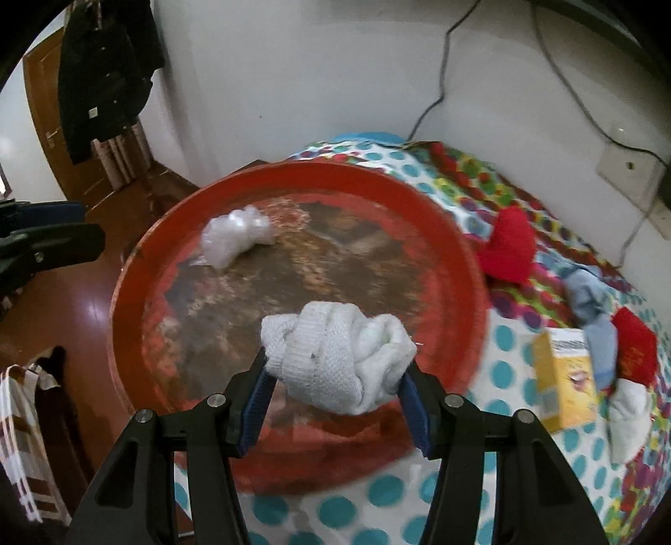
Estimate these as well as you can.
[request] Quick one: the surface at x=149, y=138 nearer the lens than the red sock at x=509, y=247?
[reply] no
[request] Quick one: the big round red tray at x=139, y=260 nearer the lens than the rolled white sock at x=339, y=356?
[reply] no
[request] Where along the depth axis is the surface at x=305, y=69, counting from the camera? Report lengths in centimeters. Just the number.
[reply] 39.0
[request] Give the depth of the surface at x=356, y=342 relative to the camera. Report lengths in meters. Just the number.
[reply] 0.094
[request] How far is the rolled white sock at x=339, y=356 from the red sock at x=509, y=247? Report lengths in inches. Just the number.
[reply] 7.4
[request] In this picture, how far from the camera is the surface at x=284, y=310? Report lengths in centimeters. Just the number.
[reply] 20.8
